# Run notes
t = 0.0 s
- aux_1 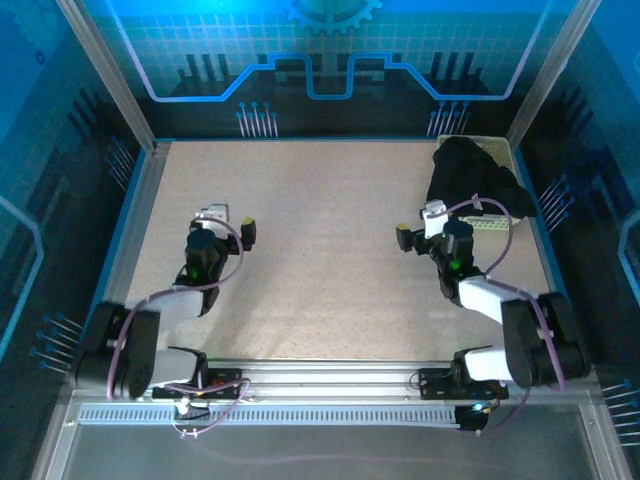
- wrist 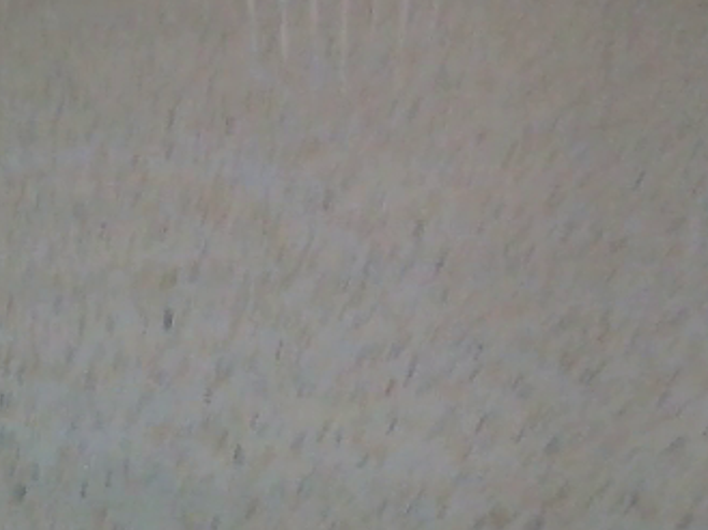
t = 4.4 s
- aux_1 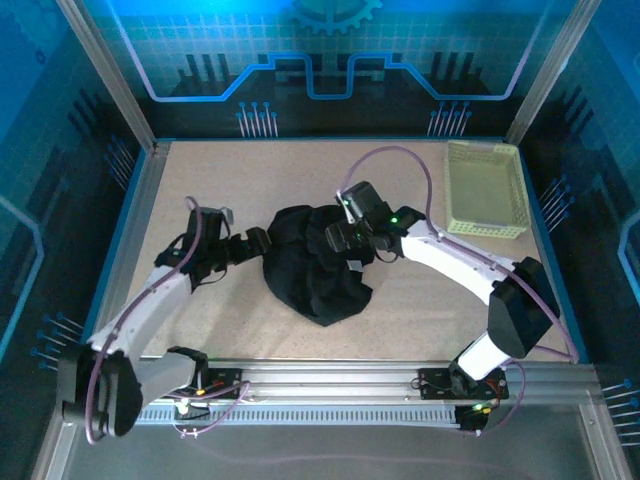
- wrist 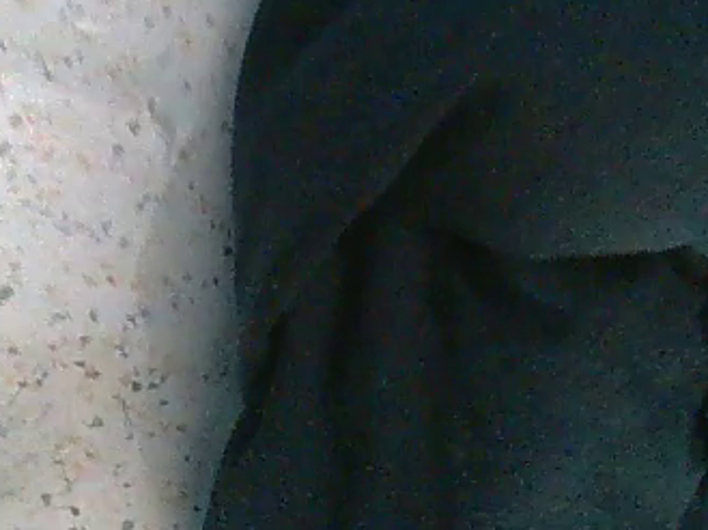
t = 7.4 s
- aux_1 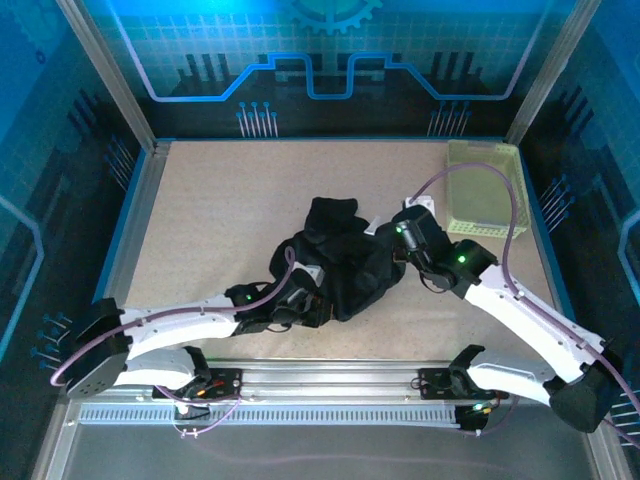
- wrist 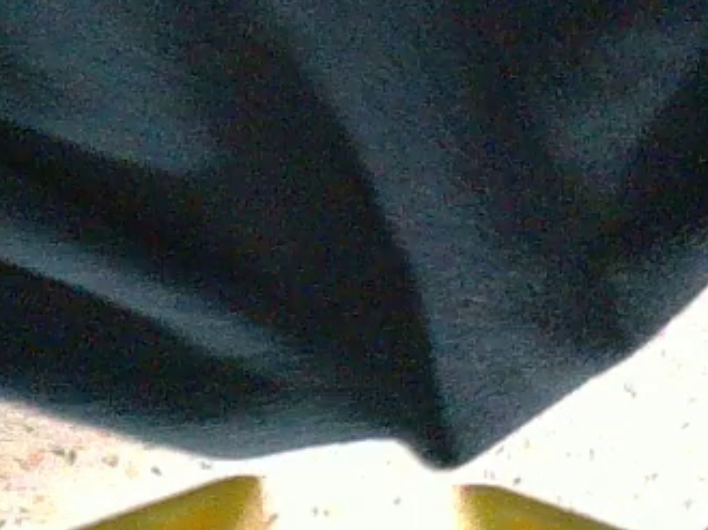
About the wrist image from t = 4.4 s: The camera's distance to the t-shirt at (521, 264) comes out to 184 millimeters.
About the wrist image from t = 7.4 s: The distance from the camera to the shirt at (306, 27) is 164 millimeters.
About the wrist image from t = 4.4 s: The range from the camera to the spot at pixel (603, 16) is 183 millimeters.
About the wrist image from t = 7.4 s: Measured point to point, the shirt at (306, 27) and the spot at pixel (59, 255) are 65 millimeters apart.
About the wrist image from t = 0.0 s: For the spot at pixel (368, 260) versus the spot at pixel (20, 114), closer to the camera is the spot at pixel (368, 260).
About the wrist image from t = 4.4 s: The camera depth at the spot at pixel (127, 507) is 200 millimeters.
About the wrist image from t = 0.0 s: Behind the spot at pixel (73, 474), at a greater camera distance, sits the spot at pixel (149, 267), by 56 millimeters.
